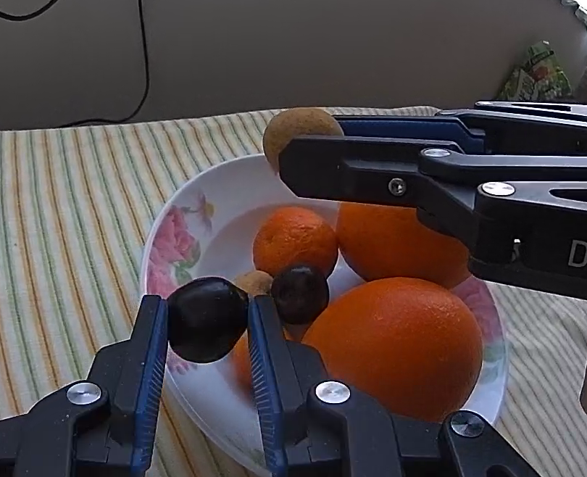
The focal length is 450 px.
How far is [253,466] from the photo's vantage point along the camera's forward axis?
12.7 centimetres

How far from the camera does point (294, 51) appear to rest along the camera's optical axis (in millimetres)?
531

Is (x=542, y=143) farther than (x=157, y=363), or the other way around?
(x=542, y=143)

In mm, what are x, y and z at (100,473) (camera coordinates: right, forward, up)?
(-32, 66, -43)

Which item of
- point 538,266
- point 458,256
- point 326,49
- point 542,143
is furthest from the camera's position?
point 326,49

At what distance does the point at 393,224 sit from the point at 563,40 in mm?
1011

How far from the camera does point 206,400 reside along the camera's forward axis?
0.465 ft

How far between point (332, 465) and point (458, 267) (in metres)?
0.126

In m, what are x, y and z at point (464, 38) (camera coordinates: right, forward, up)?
(0.308, 0.670, 0.327)

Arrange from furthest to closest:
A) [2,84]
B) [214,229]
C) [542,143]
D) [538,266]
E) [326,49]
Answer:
[326,49] > [2,84] > [214,229] > [542,143] > [538,266]

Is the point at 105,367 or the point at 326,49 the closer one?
the point at 105,367

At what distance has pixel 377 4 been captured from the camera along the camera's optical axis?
1.743 ft

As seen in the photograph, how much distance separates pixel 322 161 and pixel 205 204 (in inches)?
3.50

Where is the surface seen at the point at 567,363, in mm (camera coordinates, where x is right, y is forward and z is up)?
(189, 252, -87)

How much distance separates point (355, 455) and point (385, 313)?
0.268 feet

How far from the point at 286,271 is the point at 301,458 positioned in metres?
0.105

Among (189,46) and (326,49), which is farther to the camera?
(326,49)

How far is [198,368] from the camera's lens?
0.500ft

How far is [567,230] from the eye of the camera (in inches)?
2.83

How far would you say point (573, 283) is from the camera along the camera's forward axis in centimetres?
7.3

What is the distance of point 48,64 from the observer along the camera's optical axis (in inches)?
14.84

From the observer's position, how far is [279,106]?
59.4 centimetres

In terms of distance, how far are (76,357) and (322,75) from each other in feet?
1.718
